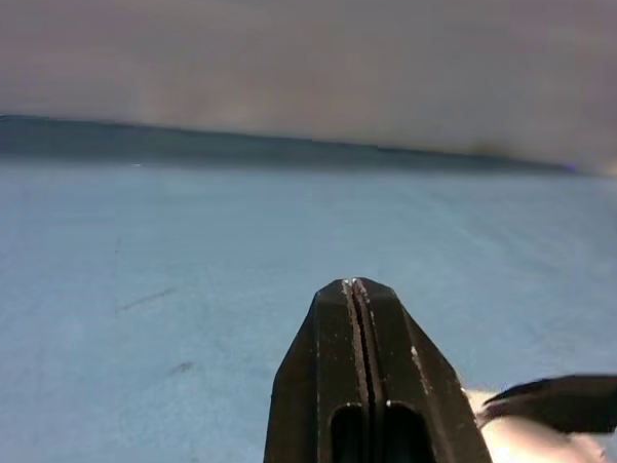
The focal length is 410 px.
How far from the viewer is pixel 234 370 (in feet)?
0.77

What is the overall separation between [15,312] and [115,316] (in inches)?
2.12

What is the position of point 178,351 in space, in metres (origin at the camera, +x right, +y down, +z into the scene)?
(-0.076, 0.071, 0.235)

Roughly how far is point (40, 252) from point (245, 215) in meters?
0.17

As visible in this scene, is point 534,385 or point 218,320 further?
point 218,320

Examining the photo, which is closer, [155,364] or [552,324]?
[155,364]

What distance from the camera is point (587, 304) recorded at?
1.321 feet

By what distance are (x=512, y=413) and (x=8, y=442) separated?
0.764 ft

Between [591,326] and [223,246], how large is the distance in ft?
1.13

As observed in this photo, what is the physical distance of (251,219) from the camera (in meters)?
0.39

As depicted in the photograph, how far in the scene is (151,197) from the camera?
0.37 meters

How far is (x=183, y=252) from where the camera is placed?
1.039 feet

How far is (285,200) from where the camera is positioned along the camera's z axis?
1.435ft

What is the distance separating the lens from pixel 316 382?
0.212ft

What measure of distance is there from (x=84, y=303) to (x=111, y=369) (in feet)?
0.18

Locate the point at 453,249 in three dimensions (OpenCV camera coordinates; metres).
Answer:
(0.158, 0.021, 0.437)

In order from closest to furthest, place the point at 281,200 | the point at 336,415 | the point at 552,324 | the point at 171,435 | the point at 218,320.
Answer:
the point at 336,415, the point at 171,435, the point at 218,320, the point at 552,324, the point at 281,200

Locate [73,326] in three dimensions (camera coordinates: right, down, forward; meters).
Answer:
(-0.137, 0.056, 0.233)

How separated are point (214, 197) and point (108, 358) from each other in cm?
21.1

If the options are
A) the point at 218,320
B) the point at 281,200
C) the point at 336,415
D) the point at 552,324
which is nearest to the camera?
the point at 336,415

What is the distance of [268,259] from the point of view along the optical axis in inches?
13.35

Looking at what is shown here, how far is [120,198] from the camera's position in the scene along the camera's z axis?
357 mm

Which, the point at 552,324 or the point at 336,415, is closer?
the point at 336,415
